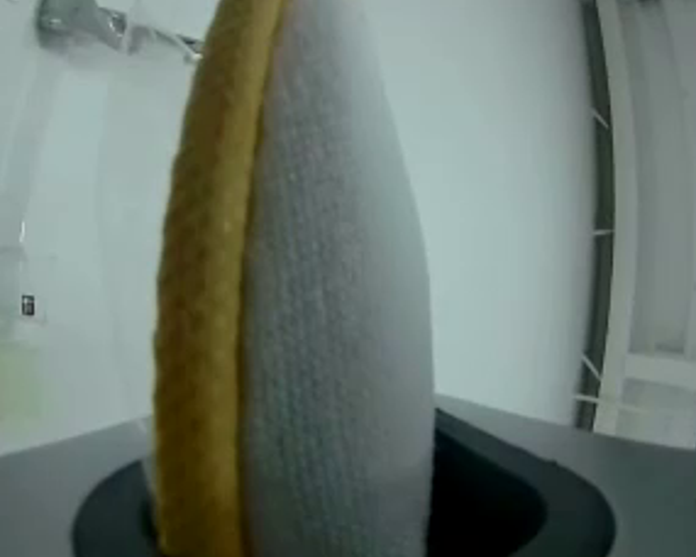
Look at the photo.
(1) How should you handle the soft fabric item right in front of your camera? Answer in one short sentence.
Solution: Grip it gently but firmly so the soft fabric isn't crushed or snagged.
(2) For this image, determine the depth of the slipper @ (294,282). (Unit: millimetres)
Solution: 63 mm.
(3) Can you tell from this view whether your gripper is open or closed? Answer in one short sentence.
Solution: No, the gripper's fingers can't be clearly seen in this view.
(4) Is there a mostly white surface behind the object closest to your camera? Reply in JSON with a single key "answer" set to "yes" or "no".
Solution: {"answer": "yes"}
